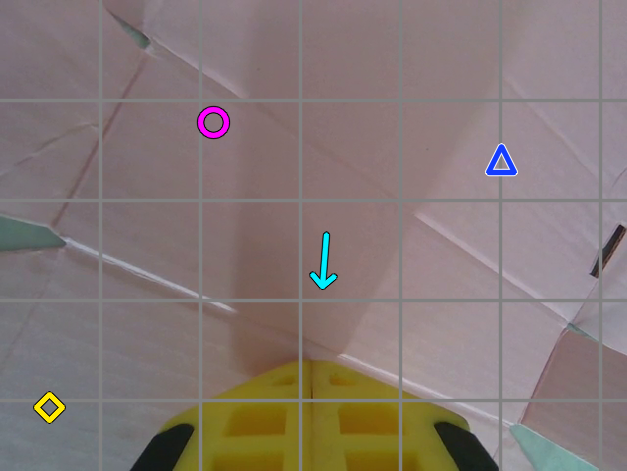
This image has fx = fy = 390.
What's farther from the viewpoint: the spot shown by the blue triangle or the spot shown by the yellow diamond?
I think the spot shown by the blue triangle.
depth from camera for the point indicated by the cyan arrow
Estimated at 3.6 inches.
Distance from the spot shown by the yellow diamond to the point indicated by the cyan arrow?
Roughly 2.4 inches in a straight line.
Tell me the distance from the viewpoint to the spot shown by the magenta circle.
Estimated at 3.0 inches.
